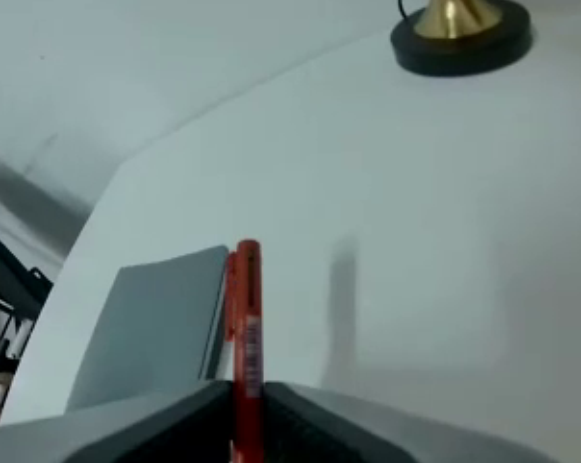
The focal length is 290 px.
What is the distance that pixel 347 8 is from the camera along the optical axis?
1.027 feet

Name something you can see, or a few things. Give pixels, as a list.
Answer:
- red pen (245, 398)
- white desk (537, 264)

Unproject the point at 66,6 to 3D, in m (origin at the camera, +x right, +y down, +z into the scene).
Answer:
(-0.329, -0.351, 0.297)

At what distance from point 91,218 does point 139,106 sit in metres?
0.225

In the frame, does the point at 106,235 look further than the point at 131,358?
Yes

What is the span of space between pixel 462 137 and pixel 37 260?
5.458 feet

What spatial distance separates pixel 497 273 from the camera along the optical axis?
0.128 m

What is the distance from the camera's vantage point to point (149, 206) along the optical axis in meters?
0.347

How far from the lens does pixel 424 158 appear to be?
189mm

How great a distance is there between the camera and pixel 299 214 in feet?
0.695

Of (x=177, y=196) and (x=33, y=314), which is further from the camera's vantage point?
(x=33, y=314)

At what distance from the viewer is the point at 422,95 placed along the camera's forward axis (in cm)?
22.7

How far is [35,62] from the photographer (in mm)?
368

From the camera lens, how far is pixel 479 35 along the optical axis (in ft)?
0.657

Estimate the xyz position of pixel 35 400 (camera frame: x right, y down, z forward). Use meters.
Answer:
(-0.283, 0.196, 0.226)

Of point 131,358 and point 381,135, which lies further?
point 381,135

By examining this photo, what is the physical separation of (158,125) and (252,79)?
20.7cm

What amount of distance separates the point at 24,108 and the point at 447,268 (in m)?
0.780
